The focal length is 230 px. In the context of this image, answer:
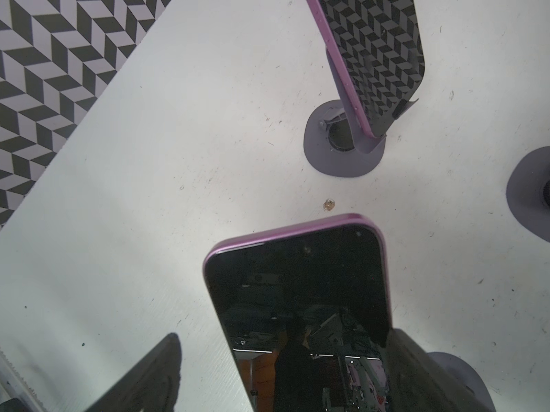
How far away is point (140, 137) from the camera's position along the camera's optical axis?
11.52 inches

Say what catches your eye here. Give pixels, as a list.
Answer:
- phone (298,302)

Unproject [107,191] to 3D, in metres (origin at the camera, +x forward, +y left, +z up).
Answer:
(0.279, 0.208, 0.016)

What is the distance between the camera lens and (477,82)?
0.247 meters

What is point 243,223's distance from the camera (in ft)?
0.794

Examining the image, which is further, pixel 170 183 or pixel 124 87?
pixel 124 87

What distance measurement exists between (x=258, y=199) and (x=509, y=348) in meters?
0.243

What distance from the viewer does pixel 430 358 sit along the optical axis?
0.207ft

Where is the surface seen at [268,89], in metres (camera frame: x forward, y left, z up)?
(0.280, 0.007, 0.129)

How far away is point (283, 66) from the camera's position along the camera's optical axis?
11.22 inches

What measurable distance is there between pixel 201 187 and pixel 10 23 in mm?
267

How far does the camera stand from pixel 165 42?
0.329 m

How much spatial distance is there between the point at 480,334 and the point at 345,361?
0.179 metres

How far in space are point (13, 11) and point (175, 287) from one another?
331mm

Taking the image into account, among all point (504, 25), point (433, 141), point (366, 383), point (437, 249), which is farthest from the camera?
point (504, 25)

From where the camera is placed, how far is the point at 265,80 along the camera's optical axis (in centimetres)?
28.4

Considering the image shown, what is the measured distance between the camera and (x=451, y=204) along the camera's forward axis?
0.221m
